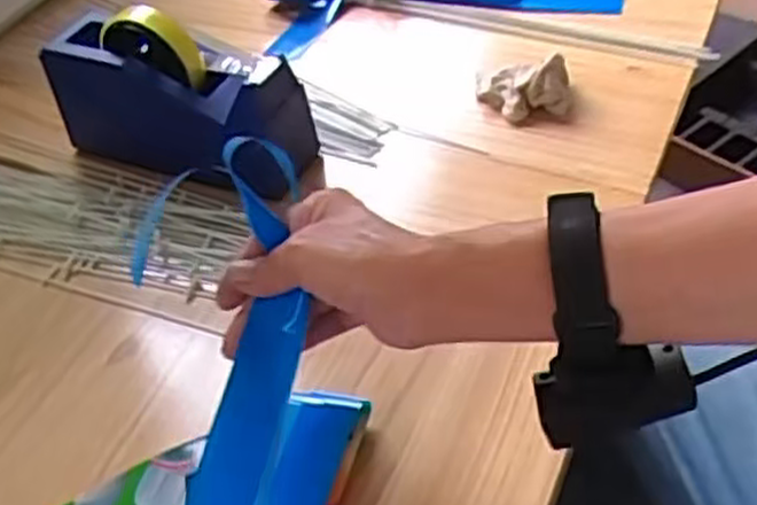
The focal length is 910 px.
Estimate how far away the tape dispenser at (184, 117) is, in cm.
67.9
